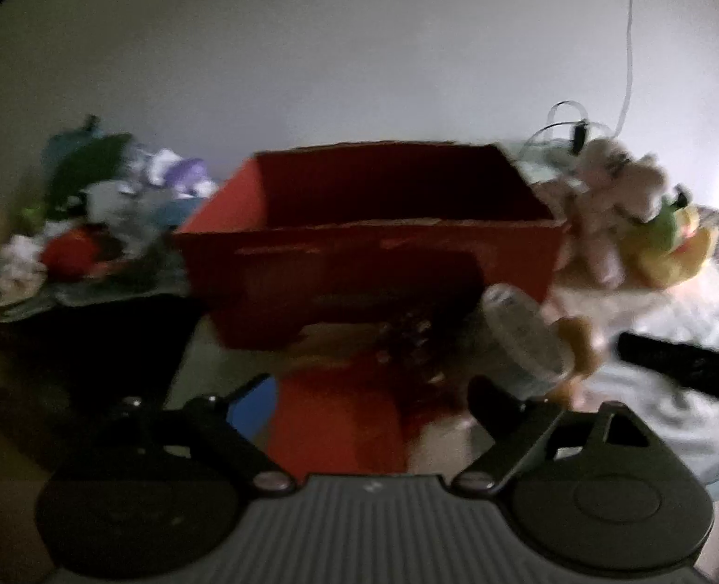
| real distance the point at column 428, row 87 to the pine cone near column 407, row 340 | 65.8 centimetres |
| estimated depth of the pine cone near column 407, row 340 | 23.9 centimetres |
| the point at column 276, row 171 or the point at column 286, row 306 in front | The point at column 286, row 306 |
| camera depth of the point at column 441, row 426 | 21.0 centimetres |
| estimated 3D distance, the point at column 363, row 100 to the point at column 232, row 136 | 34.1 centimetres |
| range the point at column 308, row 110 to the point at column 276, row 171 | 42.3 centimetres |
